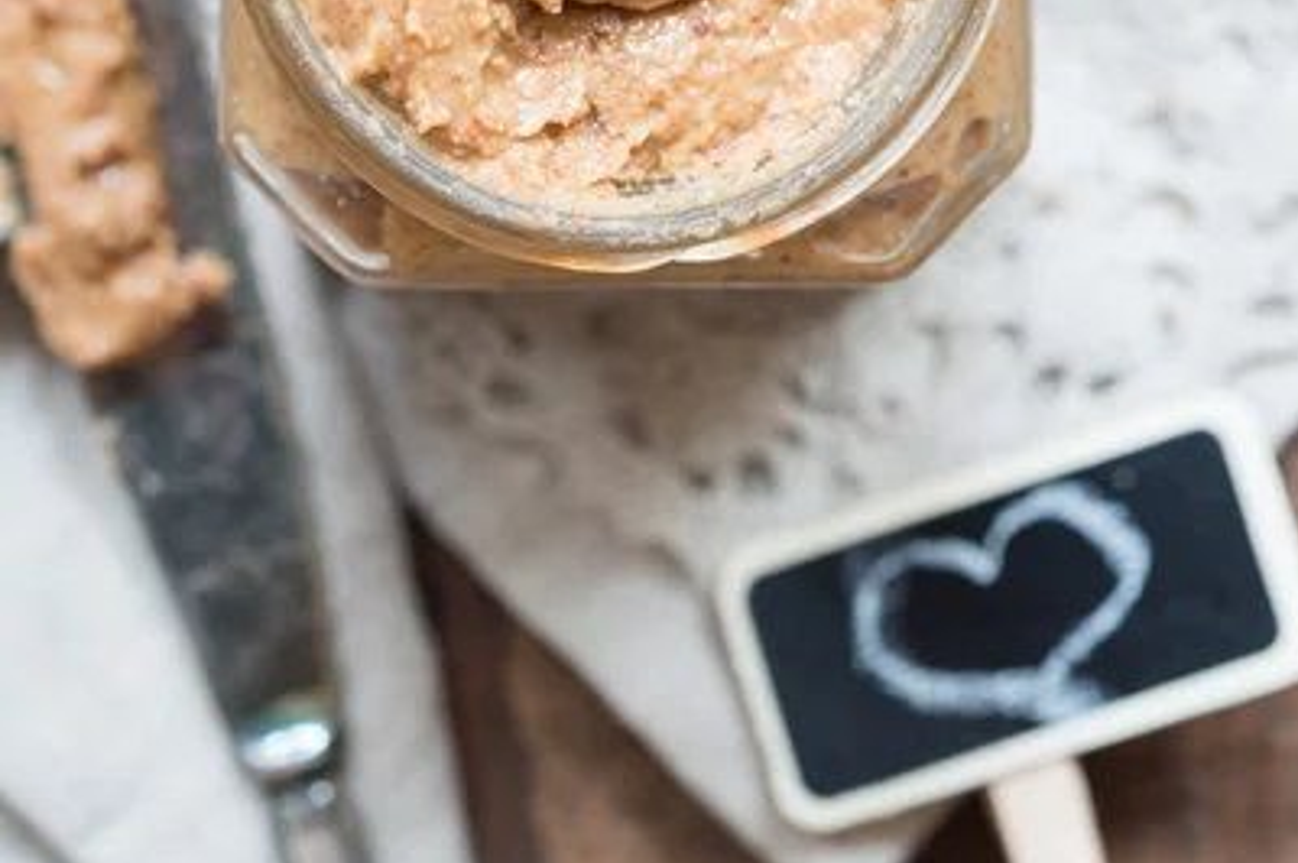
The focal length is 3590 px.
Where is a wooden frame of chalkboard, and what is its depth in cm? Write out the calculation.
Pixel: (1088, 715)
Endpoints: (751, 708), (1296, 527)
Span in pixels = √((1296 − 751)² + (708 − 527)²) = 574 px
Real span ≈ 5.9 cm
Distance from the camera = focal length × real span / span in pixels = 3590 × 5.9 / 574 = 36.9 cm
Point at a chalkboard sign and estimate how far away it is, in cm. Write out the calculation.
Pixel: (1020, 614)
Endpoints: (747, 699), (1293, 523)
Span in pixels = √((1293 − 747)² + (699 − 523)²) = 574 px
Real span ≈ 5.9 cm
Distance from the camera = focal length × real span / span in pixels = 3590 × 5.9 / 574 = 36.9 cm
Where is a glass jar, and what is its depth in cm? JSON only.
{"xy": [939, 43], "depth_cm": 30.4}
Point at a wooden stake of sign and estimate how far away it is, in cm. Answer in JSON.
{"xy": [1049, 832], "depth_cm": 36.7}
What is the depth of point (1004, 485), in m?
0.367
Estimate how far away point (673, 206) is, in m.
0.301
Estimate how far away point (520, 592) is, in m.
0.383
